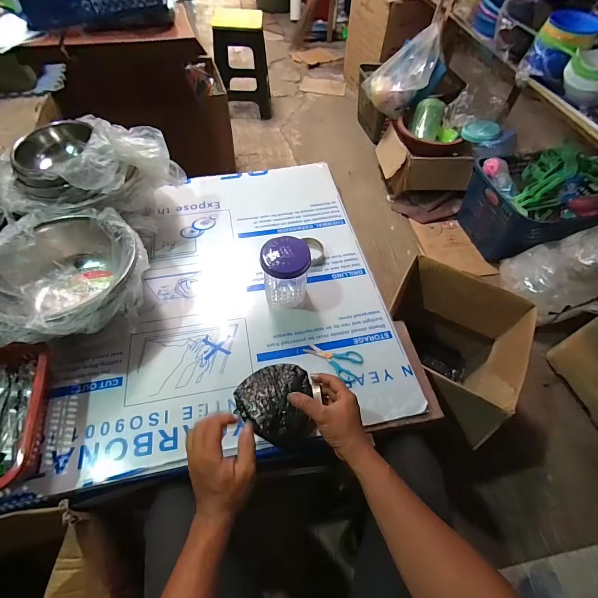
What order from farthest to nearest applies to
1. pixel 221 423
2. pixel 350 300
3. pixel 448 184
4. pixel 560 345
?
pixel 448 184
pixel 560 345
pixel 350 300
pixel 221 423

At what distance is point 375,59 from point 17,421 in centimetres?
223.0

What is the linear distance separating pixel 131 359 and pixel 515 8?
4.911 ft

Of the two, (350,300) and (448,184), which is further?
(448,184)

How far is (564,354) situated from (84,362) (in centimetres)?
144.7

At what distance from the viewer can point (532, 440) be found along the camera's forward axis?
105.5cm

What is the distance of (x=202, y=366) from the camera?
66.4 centimetres

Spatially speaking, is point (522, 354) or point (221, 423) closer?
point (221, 423)

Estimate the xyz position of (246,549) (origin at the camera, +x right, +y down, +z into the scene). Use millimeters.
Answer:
(-137, 648, 840)

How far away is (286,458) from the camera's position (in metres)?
0.590

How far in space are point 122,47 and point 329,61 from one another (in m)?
1.728

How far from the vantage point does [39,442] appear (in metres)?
0.560

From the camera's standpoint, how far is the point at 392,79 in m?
1.497

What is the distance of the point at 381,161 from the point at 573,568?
5.554 feet

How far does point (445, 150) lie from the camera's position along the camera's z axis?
155.2 cm

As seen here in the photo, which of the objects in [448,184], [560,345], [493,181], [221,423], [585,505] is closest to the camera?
[221,423]

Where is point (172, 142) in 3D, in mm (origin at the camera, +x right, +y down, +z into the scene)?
(-560, -692, 1437)

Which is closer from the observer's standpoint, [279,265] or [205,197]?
[279,265]

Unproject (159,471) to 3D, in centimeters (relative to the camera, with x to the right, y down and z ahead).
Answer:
(-24.1, 29.8, 56.0)

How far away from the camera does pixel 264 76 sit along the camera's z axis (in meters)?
1.905

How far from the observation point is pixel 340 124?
77.27 inches

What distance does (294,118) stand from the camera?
2.032 m

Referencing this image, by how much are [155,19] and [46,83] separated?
156.6 cm
